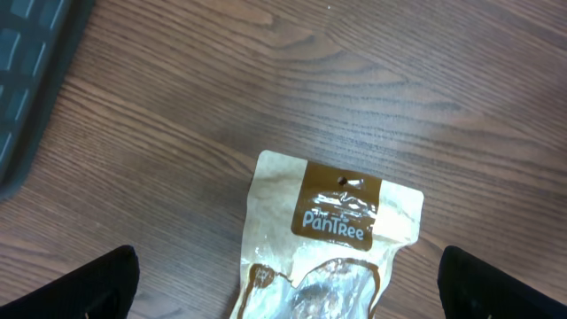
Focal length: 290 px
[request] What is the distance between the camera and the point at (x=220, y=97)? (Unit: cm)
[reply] About 26 centimeters.
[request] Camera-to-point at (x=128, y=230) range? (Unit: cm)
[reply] About 27 centimeters.
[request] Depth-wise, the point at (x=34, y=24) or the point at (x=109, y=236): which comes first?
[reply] The point at (x=34, y=24).
